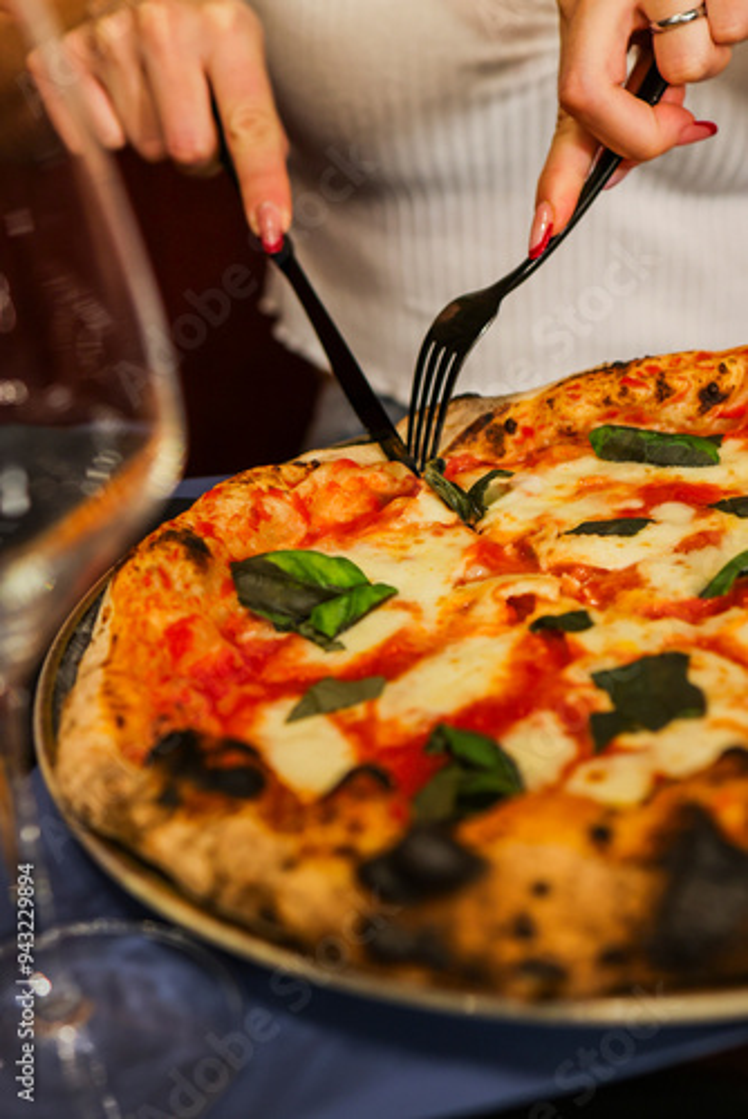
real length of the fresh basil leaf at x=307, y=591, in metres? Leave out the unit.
0.048

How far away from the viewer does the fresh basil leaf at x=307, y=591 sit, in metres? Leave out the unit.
0.522

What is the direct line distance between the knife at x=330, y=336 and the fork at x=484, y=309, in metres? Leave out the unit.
0.055

